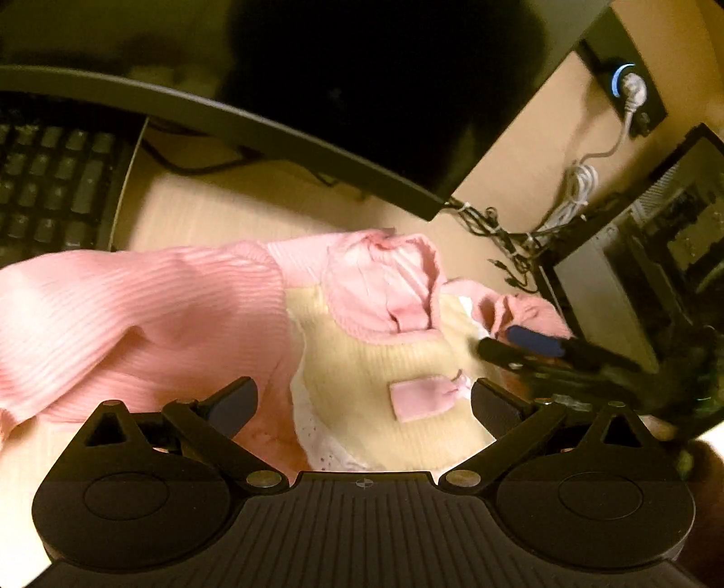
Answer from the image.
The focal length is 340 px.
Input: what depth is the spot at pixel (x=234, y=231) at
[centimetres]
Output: 22.8 cm
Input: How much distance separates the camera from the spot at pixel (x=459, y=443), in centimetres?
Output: 23.2 cm
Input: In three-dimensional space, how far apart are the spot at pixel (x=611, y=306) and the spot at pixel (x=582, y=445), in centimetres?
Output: 50.3 cm
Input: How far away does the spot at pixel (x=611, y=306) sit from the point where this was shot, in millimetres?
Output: 434 mm
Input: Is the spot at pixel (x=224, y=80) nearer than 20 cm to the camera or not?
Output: Yes
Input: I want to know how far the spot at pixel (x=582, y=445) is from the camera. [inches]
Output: 2.5 in
